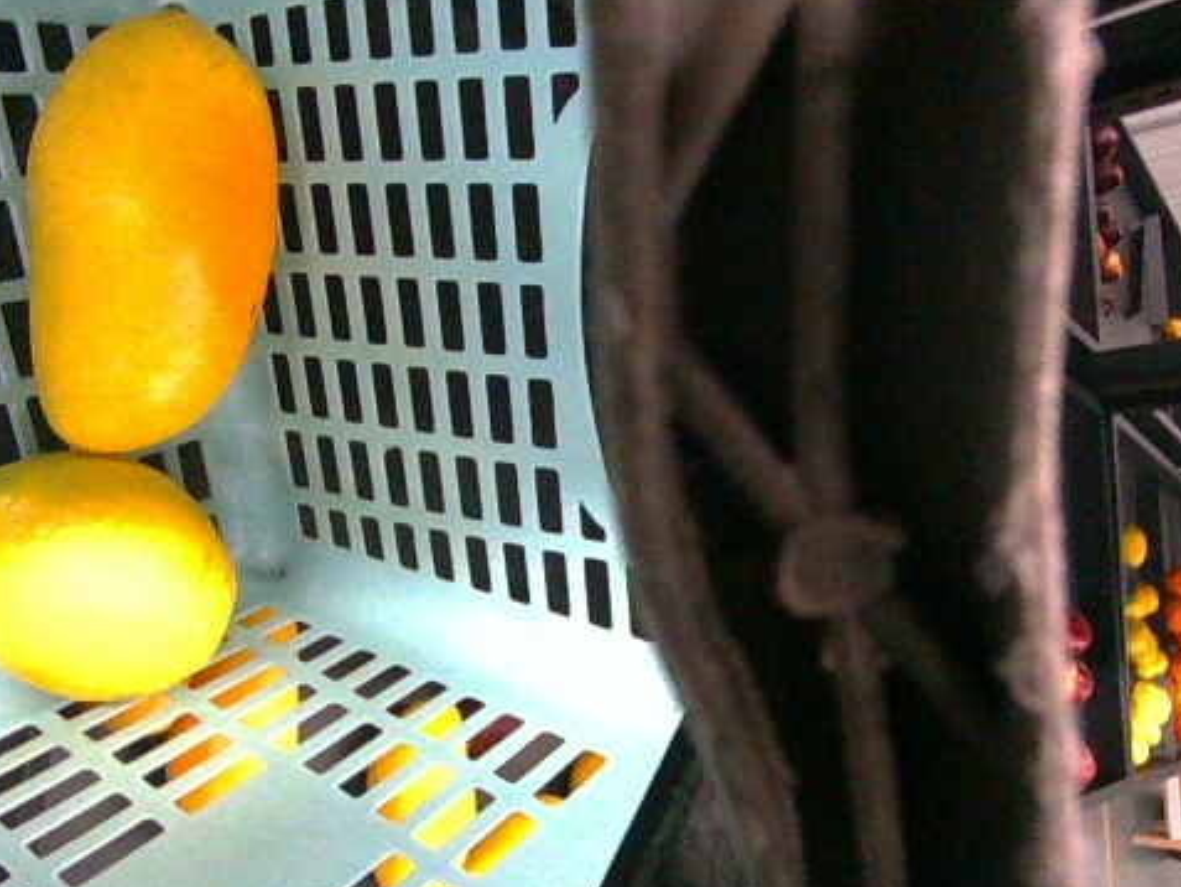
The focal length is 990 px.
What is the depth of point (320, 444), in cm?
33.4
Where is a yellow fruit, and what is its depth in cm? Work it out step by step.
Pixel: (152, 159)
Edge pixels: (152, 16), (152, 442)
Size in the image = 442 − 16 = 426 px
Physical size ≈ 11.3 cm
Depth = focal length × physical size ÷ size in the image = 990 × 11.3 ÷ 426 = 26.3 cm
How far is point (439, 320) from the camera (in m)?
0.296
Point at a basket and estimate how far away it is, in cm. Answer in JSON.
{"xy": [142, 878], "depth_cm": 23.9}
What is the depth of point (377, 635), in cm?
32.3
